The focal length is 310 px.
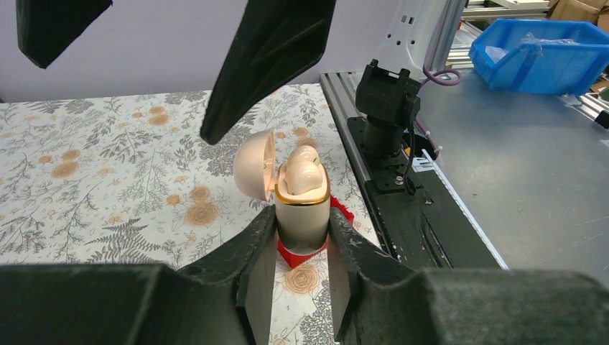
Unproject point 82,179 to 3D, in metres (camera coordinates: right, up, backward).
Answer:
(-0.356, -0.006, -0.486)

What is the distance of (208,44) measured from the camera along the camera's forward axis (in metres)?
0.68

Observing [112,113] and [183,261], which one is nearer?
[183,261]

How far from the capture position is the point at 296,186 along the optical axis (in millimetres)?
118

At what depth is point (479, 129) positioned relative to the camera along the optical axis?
59.1 cm

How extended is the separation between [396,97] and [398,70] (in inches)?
1.41

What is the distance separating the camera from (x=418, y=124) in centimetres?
59.1

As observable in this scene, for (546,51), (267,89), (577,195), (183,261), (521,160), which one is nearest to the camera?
(267,89)

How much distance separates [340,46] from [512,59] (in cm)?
36.9

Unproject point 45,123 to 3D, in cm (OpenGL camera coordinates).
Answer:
(-51.2, 10.2, -60.0)

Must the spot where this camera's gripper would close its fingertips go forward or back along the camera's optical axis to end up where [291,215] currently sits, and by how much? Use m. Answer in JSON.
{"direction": "back", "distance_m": 0.032}

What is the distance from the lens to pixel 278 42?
130mm

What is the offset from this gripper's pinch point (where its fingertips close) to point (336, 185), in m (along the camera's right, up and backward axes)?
(0.049, 0.003, -0.330)

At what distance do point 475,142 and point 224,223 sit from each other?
46.0 cm

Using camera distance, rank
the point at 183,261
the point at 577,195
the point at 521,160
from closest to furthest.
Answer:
the point at 183,261 < the point at 577,195 < the point at 521,160

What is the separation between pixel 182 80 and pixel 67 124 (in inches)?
9.71

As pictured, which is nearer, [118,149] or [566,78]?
[118,149]

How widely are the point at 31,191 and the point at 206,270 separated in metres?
0.56

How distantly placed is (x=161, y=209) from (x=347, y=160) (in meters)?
0.30

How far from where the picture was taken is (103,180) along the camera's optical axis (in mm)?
487

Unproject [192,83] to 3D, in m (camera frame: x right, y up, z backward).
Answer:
(-0.268, 0.218, -0.723)

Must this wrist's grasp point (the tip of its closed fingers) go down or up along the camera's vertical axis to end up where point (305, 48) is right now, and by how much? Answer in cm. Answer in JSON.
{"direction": "up", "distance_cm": 8.2}

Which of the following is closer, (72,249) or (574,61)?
(72,249)

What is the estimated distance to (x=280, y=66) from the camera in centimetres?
14.7

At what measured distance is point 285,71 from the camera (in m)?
0.15

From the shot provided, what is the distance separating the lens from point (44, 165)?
0.51 metres

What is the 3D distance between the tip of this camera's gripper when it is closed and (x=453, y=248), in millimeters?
318
